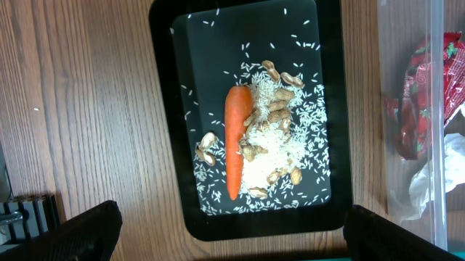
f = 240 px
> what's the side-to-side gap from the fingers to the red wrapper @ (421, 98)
Right 0.18 metres
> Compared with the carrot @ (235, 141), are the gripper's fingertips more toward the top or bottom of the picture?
Bottom
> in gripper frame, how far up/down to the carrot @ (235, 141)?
Down 0.05 metres
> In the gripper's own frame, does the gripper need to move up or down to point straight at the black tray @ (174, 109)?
Down
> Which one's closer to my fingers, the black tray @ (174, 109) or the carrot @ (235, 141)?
The carrot
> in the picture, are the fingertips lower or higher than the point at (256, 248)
Higher
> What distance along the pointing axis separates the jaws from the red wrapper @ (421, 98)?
Around 0.15 metres
